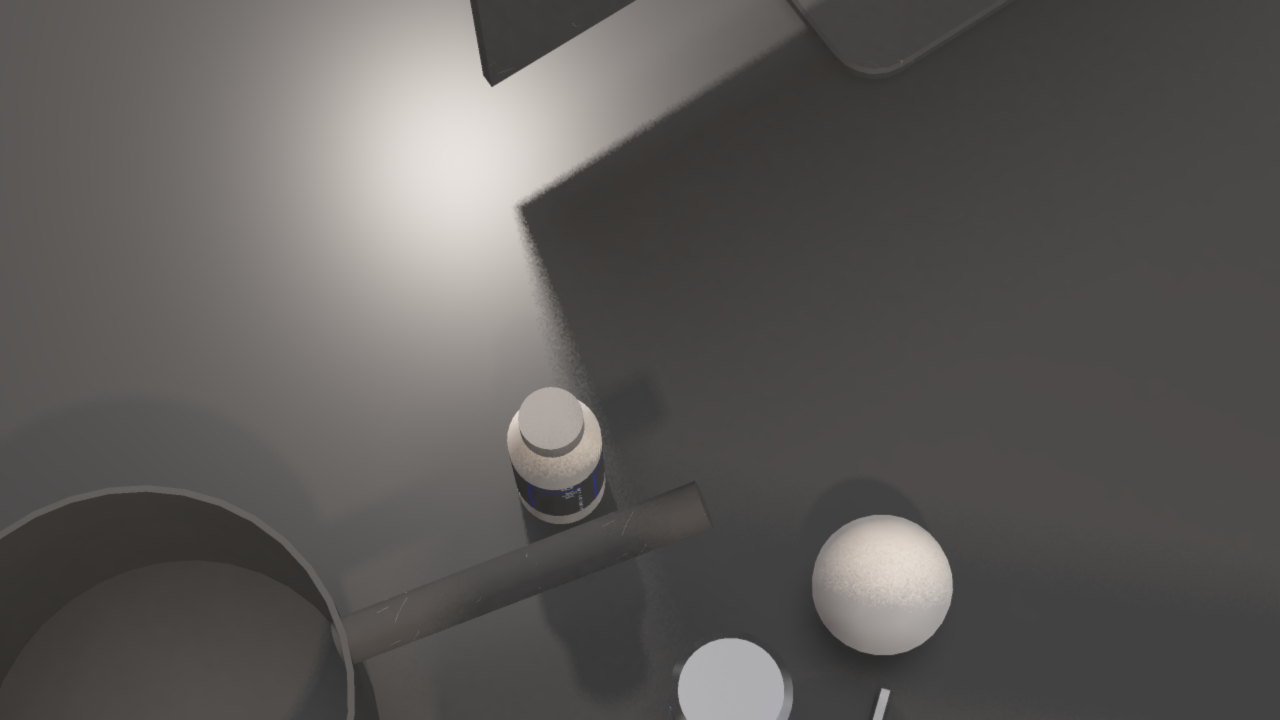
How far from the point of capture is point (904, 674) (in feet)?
3.497

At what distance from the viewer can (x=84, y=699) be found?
106.3 centimetres

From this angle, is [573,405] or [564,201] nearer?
[573,405]

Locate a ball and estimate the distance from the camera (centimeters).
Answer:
(882, 585), 101.4 centimeters

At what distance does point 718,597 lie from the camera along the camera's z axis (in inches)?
42.52

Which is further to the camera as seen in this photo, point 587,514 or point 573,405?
point 587,514

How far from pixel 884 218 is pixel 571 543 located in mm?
294

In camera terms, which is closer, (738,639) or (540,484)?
(738,639)

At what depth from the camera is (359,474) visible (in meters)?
1.104

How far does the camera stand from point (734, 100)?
1171 mm

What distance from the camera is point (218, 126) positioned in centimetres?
117.0

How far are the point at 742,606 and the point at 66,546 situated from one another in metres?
0.324

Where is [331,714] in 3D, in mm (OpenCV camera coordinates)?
(-149, 171, 1059)

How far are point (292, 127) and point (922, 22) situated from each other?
341 millimetres

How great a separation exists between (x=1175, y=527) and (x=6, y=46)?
0.666m

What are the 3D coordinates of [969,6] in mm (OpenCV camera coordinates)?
(177, -189, 1177)

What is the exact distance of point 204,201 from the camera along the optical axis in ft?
3.790

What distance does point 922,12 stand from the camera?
1.176m
